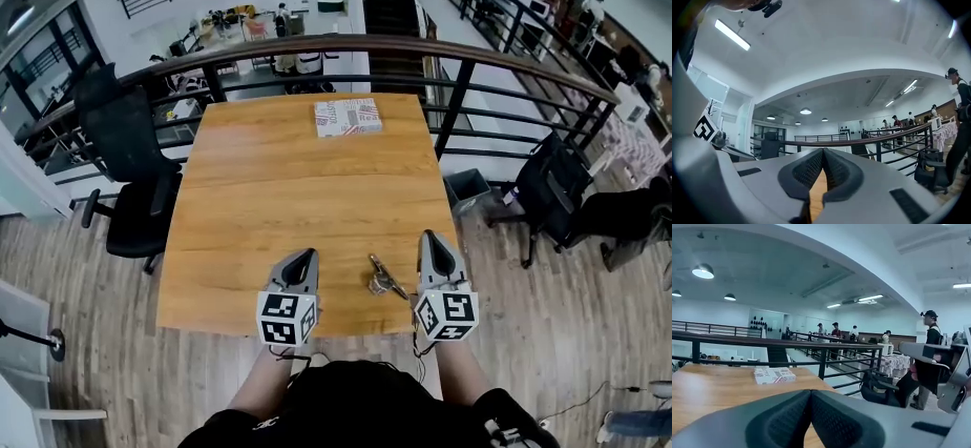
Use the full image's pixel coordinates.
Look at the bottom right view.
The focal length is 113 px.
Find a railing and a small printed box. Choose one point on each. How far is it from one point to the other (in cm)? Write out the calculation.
Railing: at (721, 339), depth ≈ 85.1 cm
Small printed box: at (774, 375), depth ≈ 72.1 cm
Offset across the image ≈ 59.9 cm
Depth offset = 85.1 - 72.1 = 13.0 cm
Distance = √(offset across the image² + depth offset²) = √(59.9² + 13.0²) = 61.3 cm
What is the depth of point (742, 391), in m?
0.52
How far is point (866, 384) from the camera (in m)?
1.74
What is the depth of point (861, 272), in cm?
221.4
